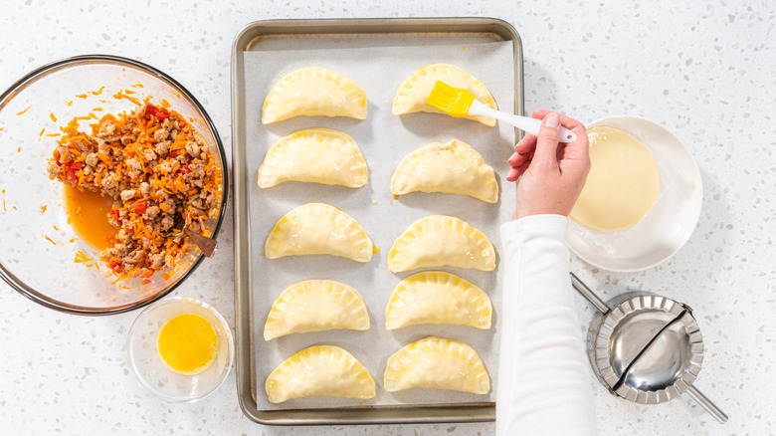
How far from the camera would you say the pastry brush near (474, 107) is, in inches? 26.4 inches
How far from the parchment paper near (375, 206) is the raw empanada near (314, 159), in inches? 3.3 inches
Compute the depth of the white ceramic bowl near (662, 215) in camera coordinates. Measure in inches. 28.4 inches
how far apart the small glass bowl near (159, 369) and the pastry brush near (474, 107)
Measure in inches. 17.4 inches
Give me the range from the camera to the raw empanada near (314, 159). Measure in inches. 27.2 inches
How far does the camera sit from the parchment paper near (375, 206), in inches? 27.9 inches
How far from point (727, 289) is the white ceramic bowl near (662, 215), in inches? 4.9 inches
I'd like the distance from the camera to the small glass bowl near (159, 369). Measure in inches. 28.0 inches
